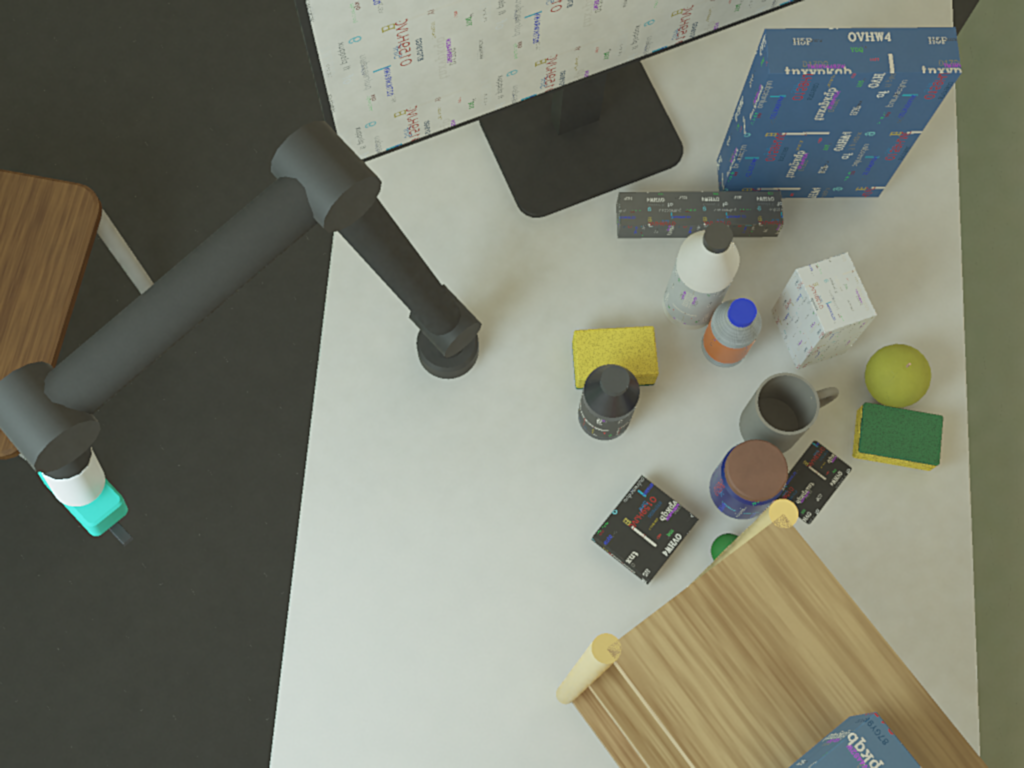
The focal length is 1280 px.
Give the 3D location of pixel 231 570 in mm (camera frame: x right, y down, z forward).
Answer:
(-494, 328, 2253)

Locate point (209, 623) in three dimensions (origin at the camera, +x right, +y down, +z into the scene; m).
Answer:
(-0.526, 0.416, 2.225)

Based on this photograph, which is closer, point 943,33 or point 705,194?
point 943,33

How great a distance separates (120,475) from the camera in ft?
7.55

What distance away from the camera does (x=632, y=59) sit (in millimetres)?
1449

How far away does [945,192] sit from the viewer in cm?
157.0

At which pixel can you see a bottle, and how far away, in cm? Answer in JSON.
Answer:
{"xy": [701, 277], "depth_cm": 137.3}

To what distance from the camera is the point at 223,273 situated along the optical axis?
0.91 m

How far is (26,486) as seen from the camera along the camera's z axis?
2291mm

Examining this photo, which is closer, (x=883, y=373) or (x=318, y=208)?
(x=318, y=208)

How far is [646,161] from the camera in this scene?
1.56 meters

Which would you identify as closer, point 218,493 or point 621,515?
point 621,515

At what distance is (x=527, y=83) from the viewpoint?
140.0cm

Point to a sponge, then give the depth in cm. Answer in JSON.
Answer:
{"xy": [616, 351], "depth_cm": 146.0}

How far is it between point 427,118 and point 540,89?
0.14 m

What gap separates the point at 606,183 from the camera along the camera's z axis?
155.6cm

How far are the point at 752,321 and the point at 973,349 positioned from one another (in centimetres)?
100.4

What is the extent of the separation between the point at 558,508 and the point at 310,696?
0.34m

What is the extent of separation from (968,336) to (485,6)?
1364mm
